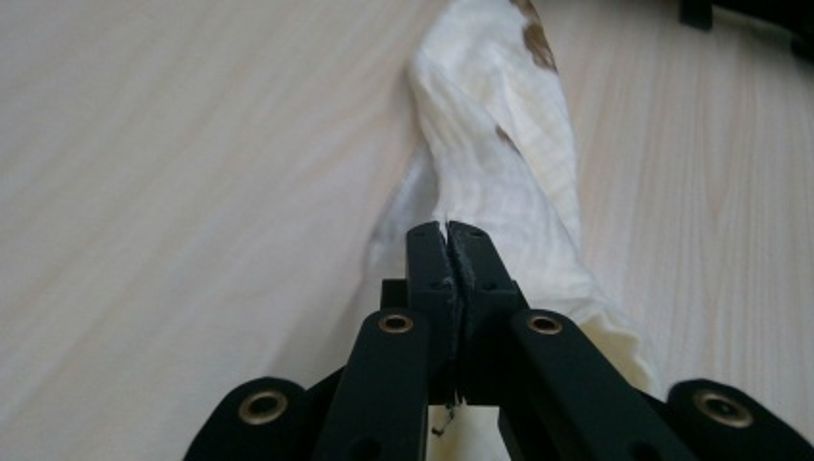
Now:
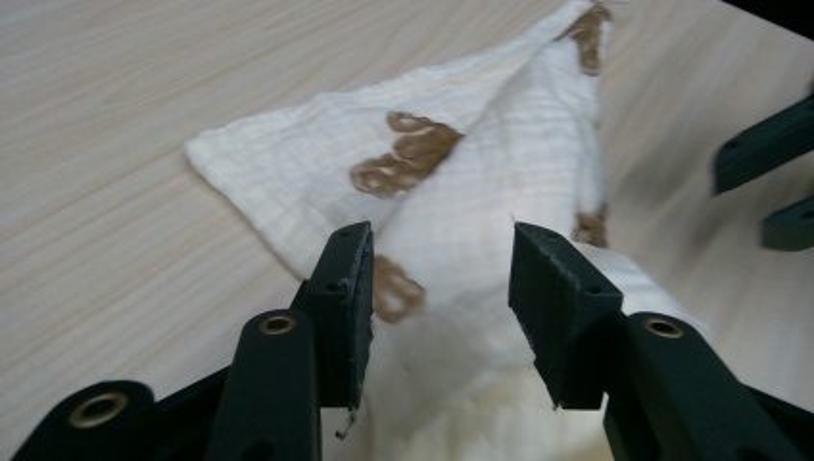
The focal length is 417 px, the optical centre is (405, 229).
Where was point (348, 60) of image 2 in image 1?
[73, 125]
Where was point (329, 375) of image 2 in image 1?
on the gripper
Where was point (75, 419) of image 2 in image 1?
on the gripper
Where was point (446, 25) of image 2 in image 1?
[203, 43]
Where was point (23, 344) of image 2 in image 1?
out of view
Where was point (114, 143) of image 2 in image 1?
out of view
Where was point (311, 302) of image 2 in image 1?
on the gripper
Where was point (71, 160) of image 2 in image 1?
out of view
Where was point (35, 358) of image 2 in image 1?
out of view
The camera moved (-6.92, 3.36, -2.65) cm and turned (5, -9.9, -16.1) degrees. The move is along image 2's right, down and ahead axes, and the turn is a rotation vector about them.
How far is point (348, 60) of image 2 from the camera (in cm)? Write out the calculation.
In image 1: (73, 125)
Lens distortion: small
Corrected for the turn = (73, 125) rotated by (-5, 9.9, 16.1) degrees = (213, 104)
Parallax in x = 213 − 348 = -135 px
Pixels from centre = 213 − 405 = -192 px
Depth = (focal length × move right − pixels from centre × move ahead) / parallax = (417 × (-6.92) − (-192) × (-2.65)) / (-135) = (-2885.64 − 508.8) / (-135) = -3394.44 / (-135) = 25.1 cm
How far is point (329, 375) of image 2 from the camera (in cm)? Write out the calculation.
In image 1: it moves with the camera, so can't triangulate
Depth ≈ 7.5 cm
